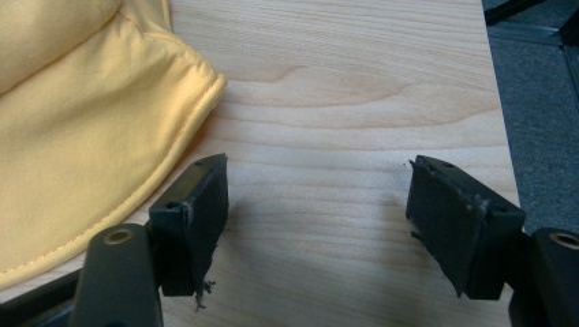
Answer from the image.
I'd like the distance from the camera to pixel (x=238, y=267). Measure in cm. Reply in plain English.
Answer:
Pixel (x=238, y=267) has a depth from the camera of 9.7 cm.
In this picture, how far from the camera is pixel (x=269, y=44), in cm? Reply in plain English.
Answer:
The distance from the camera to pixel (x=269, y=44) is 15.0 cm.
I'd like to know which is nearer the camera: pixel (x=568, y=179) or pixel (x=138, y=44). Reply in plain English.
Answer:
For pixel (x=568, y=179) versus pixel (x=138, y=44), closer to the camera is pixel (x=138, y=44).
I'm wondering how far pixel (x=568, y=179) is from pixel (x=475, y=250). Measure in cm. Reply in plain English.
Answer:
Straight-line distance, pixel (x=475, y=250) to pixel (x=568, y=179): 94.1 cm.
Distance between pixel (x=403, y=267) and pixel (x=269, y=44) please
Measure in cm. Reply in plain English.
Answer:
Pixel (x=403, y=267) and pixel (x=269, y=44) are 11.9 cm apart.
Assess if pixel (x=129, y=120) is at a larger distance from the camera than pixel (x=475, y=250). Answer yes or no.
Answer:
Yes
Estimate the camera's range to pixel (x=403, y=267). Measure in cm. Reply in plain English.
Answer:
In camera coordinates, pixel (x=403, y=267) has a depth of 9.7 cm.
